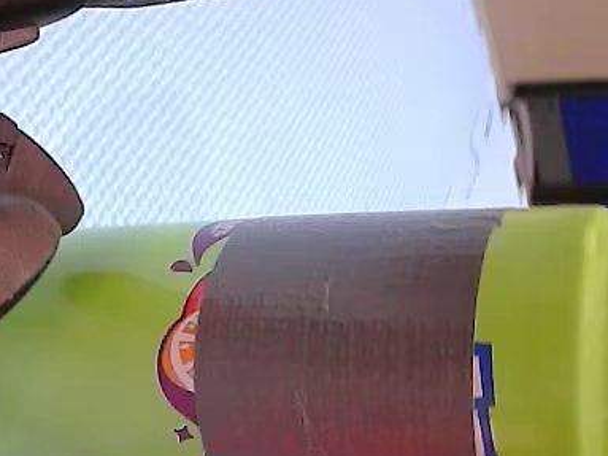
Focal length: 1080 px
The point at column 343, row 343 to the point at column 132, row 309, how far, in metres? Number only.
0.043
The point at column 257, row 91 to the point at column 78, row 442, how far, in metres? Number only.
0.181
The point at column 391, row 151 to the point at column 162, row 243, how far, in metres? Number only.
0.268
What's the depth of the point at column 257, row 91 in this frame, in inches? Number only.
14.0
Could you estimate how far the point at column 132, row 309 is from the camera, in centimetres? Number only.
19.3
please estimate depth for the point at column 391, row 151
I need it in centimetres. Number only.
46.0
